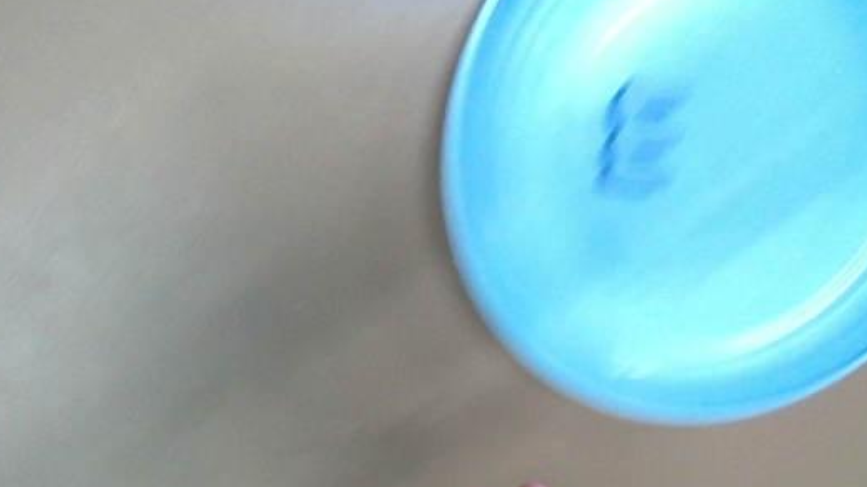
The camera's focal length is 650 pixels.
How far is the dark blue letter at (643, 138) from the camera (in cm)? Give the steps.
Physical size ~ 2.7 cm
Edges: (605, 131), (677, 144)
Apparent size = sqrt((677 - 605)**2 + (144 - 131)**2) = 73 px
Distance from the camera = focal length * physical size / apparent size = 650 * 2.7 / 73 = 24.0 cm
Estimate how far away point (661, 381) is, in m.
0.255
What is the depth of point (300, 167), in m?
0.222
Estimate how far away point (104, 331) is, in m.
0.236
